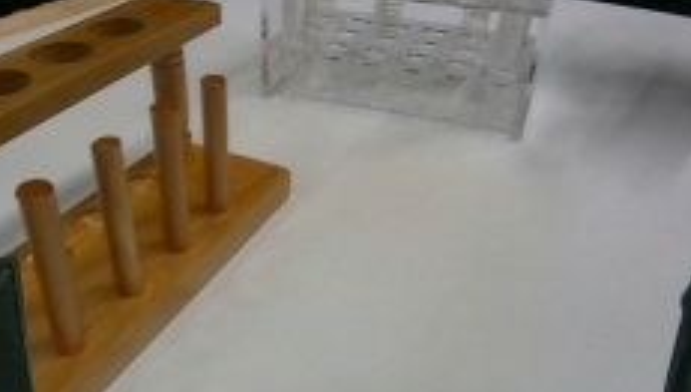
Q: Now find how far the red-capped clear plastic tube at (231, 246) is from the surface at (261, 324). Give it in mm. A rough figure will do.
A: I don't see the red-capped clear plastic tube anywhere in the frame.
